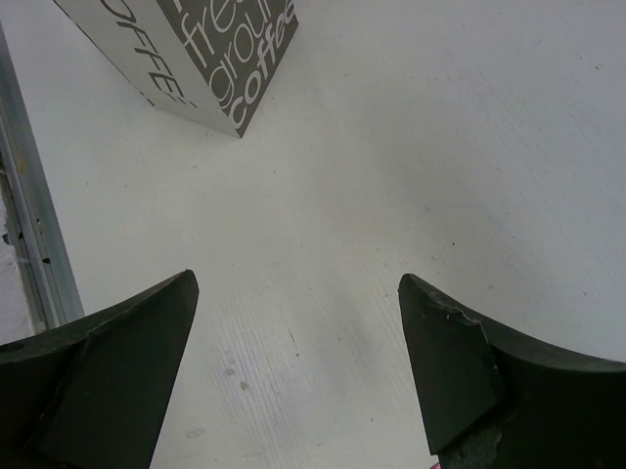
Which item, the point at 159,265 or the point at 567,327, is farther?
the point at 159,265

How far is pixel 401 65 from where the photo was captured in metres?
0.338

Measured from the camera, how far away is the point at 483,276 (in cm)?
29.4

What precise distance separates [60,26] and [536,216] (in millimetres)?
484

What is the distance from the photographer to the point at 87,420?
8.0cm

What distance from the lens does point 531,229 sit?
29.8 centimetres

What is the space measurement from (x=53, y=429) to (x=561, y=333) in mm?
315

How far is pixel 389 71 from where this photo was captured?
1.110ft

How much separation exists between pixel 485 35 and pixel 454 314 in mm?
330

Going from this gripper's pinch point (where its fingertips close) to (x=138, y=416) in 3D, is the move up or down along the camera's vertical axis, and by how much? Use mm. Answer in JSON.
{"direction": "down", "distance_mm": 32}

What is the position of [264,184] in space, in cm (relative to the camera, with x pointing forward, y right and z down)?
(32.8, -4.2, -4.8)

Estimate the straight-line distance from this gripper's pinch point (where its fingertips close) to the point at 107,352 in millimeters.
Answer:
75

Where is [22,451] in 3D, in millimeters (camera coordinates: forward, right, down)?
(66, -51, 37)

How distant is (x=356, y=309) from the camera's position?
0.979 feet

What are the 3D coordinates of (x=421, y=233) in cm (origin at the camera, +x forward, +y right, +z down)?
(30.6, 8.6, -0.6)

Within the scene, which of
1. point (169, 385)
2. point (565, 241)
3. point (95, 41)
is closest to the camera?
point (169, 385)

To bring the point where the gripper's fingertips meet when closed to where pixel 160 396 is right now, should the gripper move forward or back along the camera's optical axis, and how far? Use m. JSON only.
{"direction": "back", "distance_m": 0.030}

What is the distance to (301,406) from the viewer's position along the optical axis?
11.31 inches

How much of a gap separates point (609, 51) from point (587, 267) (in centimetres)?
18.9

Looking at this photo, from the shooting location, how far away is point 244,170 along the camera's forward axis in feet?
1.090

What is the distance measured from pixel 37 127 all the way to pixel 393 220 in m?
0.346

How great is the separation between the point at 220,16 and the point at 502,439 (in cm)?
26.9

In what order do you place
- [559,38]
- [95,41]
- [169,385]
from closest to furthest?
[169,385] < [95,41] < [559,38]

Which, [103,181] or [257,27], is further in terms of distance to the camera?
[103,181]

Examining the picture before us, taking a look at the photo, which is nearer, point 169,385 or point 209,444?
point 169,385

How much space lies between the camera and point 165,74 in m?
0.282

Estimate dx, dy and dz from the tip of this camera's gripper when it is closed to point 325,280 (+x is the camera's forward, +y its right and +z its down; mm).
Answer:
(156, 16, 16)
